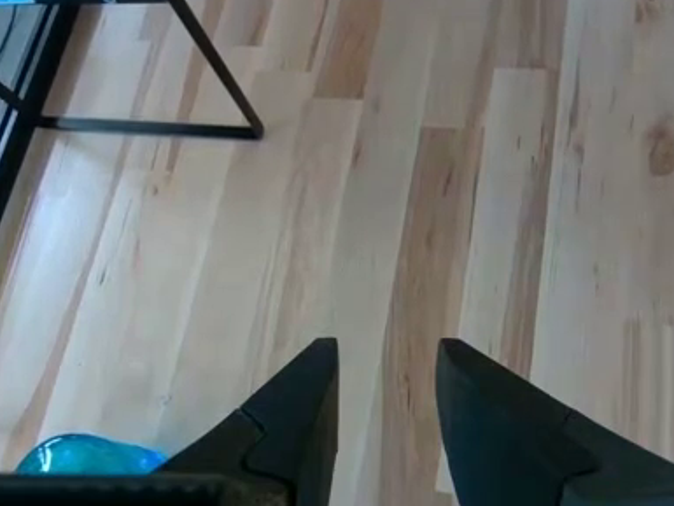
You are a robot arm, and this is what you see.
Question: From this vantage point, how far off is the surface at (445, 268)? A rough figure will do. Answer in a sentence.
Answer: It's roughly 355 mm from the lens.

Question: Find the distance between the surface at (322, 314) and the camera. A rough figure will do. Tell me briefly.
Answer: Close to 364 mm.

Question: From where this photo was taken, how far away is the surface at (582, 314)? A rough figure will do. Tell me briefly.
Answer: About 327 mm from the camera.

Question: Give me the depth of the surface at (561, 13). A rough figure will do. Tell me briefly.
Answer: Somewhere near 394 mm.

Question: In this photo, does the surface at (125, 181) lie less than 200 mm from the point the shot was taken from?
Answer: nope

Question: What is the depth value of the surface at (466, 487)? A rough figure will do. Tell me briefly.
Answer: Maybe 86 mm.

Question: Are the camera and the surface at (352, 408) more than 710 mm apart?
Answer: nope

